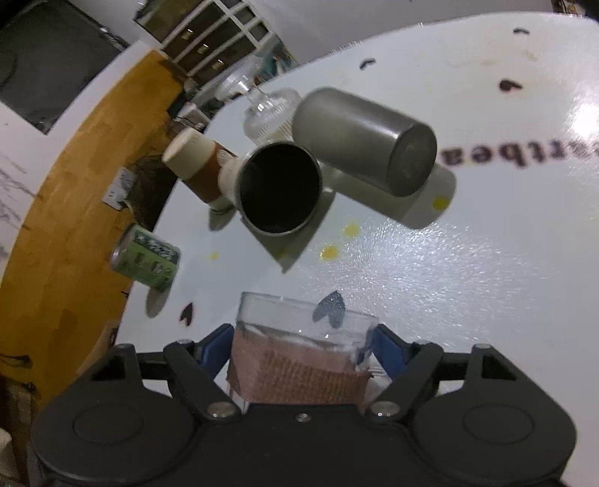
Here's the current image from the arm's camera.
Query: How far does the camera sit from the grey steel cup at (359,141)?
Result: 17.9 centimeters
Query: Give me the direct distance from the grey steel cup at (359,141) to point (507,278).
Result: 13.2 centimeters
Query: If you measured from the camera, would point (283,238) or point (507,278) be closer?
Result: Point (507,278)
